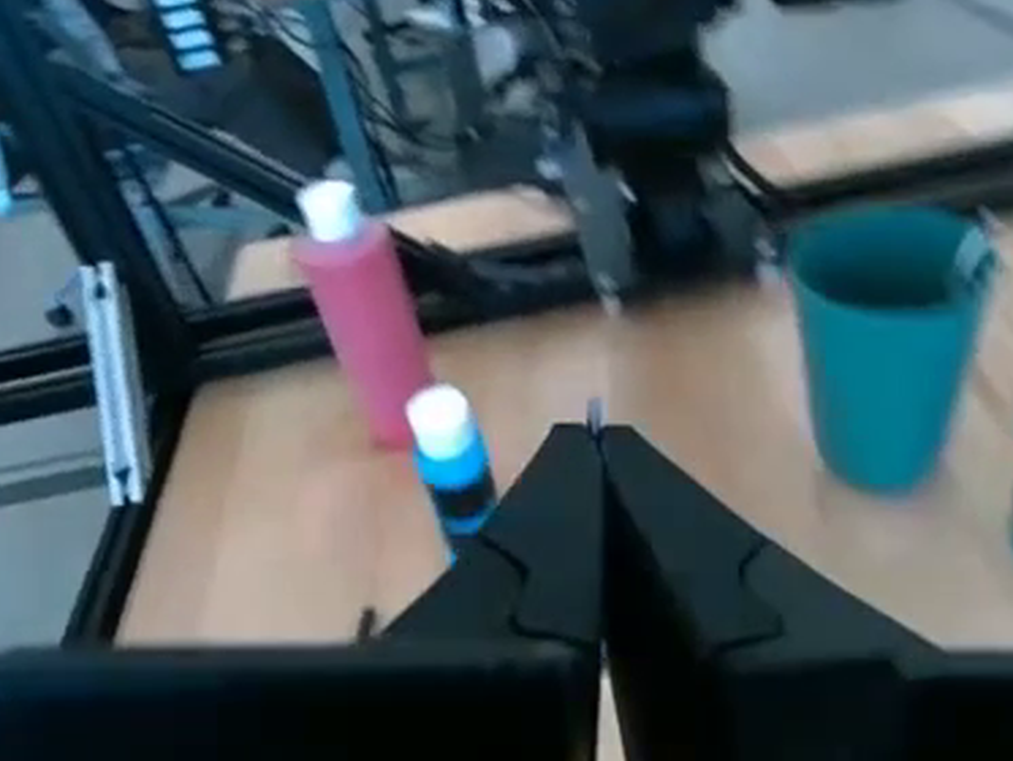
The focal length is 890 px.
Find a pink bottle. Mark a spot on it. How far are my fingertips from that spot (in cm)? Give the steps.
Where the fingertips would meet: at (603, 464), depth ≈ 10.9 cm
Pink bottle: at (348, 262), depth ≈ 45.4 cm
Ahead = object depth - fingertip depth = 45.4 - 10.9 = 34.5 cm
Right of the fingertips ≈ -9.7 cm
Down from the fingertips ≈ -4.5 cm
Straight-line distance = √(ahead² + right² + down²) = √(34.5² + (-9.7)² + (-4.5)²) = 36.1 cm
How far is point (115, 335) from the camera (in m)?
0.550
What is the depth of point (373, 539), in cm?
47.4
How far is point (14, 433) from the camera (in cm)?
201.4
